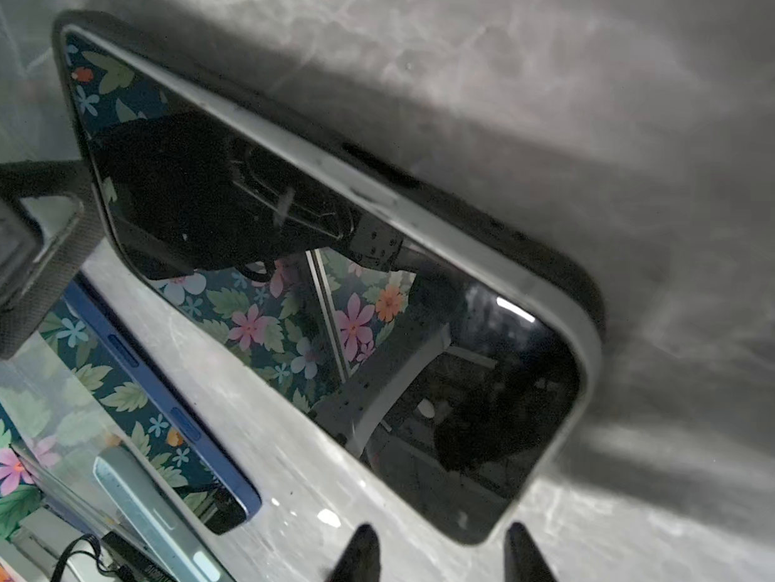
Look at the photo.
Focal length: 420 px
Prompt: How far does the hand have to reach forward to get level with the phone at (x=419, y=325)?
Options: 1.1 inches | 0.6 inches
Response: 0.6 inches

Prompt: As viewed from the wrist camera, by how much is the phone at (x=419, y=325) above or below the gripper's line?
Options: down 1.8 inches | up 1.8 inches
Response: up 1.8 inches

